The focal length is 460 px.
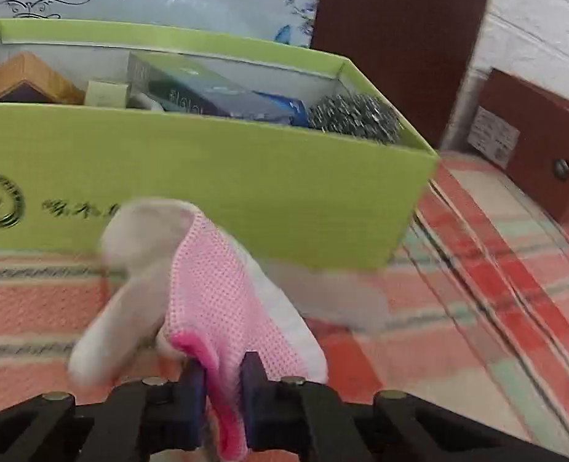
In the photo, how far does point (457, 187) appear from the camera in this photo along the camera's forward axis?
1.396 feet

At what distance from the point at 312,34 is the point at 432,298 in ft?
0.833

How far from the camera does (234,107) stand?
223 mm

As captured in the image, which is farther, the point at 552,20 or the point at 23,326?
the point at 552,20

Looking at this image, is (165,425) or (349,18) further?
(349,18)

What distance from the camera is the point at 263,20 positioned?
1.194 ft

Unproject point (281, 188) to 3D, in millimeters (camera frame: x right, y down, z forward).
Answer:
(-1, -21, 228)

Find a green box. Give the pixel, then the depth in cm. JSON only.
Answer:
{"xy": [167, 178], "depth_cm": 21.2}

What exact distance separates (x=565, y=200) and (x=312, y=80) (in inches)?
12.02

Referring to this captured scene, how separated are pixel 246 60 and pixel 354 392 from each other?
0.252 metres

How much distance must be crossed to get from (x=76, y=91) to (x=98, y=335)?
172 mm

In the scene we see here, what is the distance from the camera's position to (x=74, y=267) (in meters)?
0.220

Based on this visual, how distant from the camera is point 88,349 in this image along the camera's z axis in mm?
169

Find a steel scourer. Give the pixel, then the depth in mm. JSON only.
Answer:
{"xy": [355, 118], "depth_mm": 241}

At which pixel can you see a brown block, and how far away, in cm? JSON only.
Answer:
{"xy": [32, 80], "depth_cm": 21.8}

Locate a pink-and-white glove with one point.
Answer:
(211, 308)

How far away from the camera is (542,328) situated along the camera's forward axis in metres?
0.296

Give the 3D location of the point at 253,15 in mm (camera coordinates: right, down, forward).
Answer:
(-22, -184, 358)

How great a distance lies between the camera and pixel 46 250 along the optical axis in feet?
0.726

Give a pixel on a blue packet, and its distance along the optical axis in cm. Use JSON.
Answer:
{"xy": [283, 113], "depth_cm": 23.2}

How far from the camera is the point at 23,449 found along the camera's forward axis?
0.200ft

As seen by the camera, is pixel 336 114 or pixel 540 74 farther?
pixel 540 74
